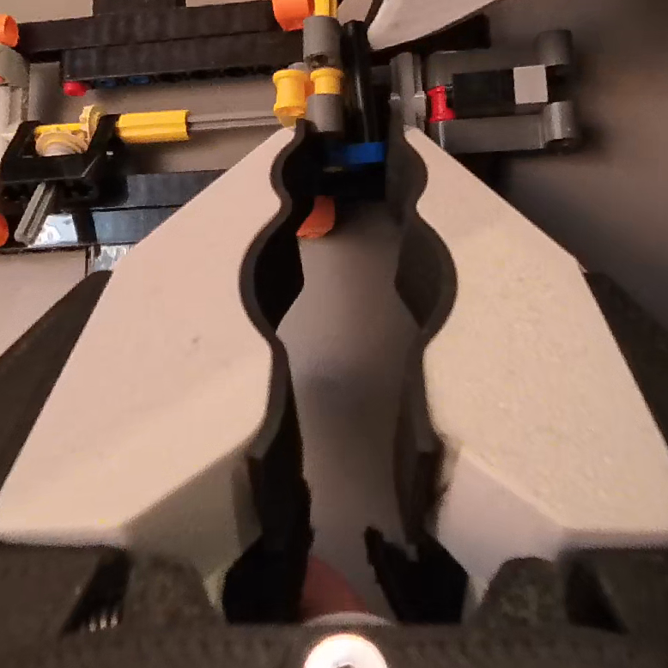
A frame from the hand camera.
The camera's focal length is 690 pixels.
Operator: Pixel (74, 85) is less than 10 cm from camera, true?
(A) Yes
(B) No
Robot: (B) No
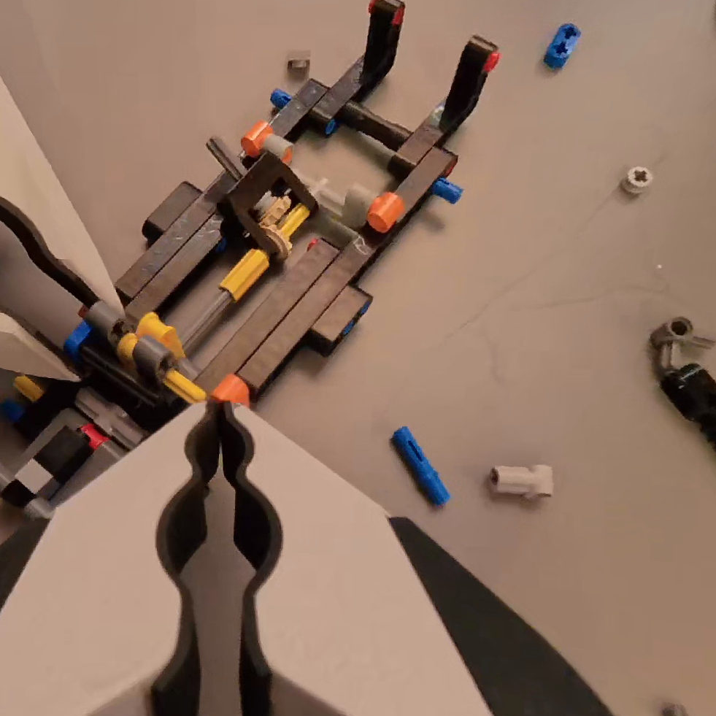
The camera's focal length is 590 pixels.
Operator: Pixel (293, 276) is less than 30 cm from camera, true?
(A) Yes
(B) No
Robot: (A) Yes
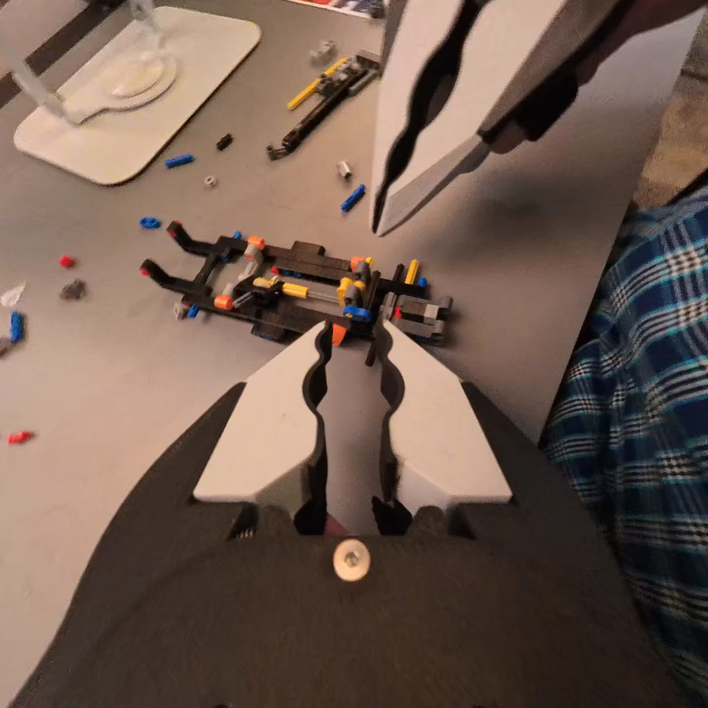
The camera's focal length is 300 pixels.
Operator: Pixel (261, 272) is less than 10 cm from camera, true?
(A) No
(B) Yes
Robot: (A) No
